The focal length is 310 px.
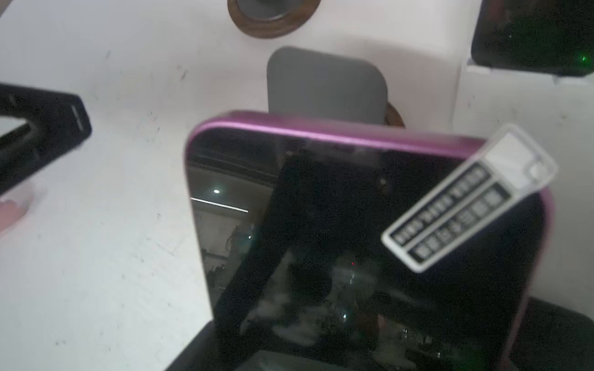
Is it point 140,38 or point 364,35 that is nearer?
point 364,35

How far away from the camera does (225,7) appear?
11.98 inches

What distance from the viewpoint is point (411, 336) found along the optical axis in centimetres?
6.8

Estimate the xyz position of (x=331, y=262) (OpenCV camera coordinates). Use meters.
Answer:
(0.008, 0.015, 0.066)

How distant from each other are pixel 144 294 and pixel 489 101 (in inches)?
11.58

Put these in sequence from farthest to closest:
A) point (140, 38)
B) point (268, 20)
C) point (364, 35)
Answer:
point (140, 38)
point (268, 20)
point (364, 35)

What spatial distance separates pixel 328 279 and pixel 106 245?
0.893ft

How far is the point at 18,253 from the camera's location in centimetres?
31.4

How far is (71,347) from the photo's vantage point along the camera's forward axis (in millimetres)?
275

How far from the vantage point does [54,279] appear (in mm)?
295

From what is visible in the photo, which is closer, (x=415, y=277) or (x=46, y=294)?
(x=415, y=277)

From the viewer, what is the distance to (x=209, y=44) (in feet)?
0.985

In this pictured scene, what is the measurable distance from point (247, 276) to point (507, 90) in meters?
0.220

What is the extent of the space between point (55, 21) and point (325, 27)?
1.047 ft

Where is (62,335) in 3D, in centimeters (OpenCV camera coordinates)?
(-18.0, 10.8, 28.0)

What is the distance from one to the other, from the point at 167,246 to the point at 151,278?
0.025m

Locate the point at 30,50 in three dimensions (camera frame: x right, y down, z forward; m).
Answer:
(-0.291, -0.142, 0.377)

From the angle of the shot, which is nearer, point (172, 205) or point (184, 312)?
point (184, 312)

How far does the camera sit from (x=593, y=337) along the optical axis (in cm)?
15.6

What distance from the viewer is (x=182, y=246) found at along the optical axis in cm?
26.3

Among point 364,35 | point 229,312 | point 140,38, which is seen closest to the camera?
point 229,312

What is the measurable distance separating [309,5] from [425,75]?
12.2 cm

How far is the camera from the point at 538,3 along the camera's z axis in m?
0.136
